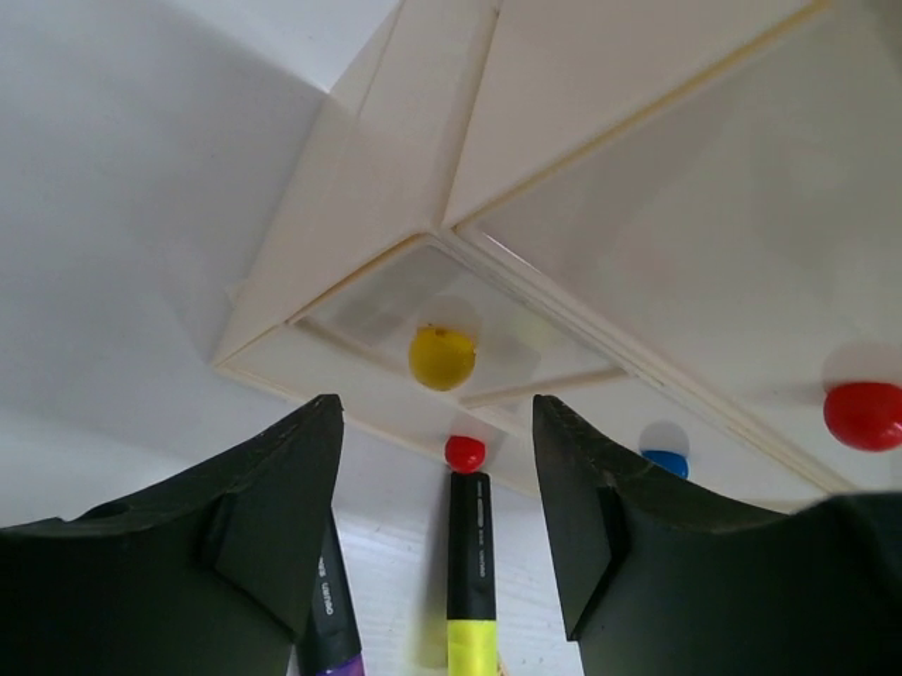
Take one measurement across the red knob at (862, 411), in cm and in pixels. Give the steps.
Real span ≈ 1.7 cm
Endpoints: (862, 383), (862, 449)
Span in the image = 449 - 383 = 66 px
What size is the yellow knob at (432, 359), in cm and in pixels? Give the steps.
Real span ≈ 1.8 cm
Endpoints: (409, 359), (474, 359)
Span in the image = 474 - 409 = 65 px
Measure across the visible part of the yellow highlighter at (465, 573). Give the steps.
Real span ≈ 2.3 cm
Endpoints: (448, 573), (493, 573)
Span in the image = 493 - 448 = 45 px
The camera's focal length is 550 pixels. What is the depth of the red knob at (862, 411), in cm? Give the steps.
Depth = focal length · real span / span in the image = 550 · 1.7 / 66 = 14.2 cm
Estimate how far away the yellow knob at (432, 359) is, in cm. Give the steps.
Depth = focal length · real span / span in the image = 550 · 1.8 / 65 = 15.2 cm
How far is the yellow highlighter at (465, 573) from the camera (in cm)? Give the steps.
Depth = focal length · real span / span in the image = 550 · 2.3 / 45 = 28.1 cm
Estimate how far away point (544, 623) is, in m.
0.316
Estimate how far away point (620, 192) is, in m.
0.090
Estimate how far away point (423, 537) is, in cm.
27.8
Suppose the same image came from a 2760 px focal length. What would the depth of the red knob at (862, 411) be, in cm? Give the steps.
Depth = focal length · real span / span in the image = 2760 · 1.7 / 66 = 71.1 cm
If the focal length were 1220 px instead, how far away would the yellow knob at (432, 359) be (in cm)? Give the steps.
Depth = focal length · real span / span in the image = 1220 · 1.8 / 65 = 33.8 cm
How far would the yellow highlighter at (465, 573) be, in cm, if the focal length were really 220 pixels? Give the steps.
Depth = focal length · real span / span in the image = 220 · 2.3 / 45 = 11.2 cm
